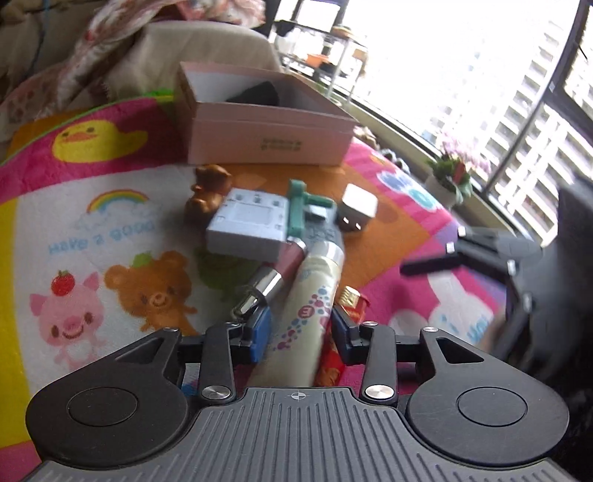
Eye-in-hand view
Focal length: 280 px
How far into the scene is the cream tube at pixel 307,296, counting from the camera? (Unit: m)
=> 0.144 m.
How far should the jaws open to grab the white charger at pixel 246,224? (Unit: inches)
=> 2.0 in.
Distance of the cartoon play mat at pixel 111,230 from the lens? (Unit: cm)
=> 16.9 cm.
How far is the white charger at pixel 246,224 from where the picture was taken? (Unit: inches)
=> 6.9 in.
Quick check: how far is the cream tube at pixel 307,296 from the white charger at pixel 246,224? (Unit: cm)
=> 6.3 cm.
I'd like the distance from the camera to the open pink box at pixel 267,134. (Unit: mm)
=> 269 mm.
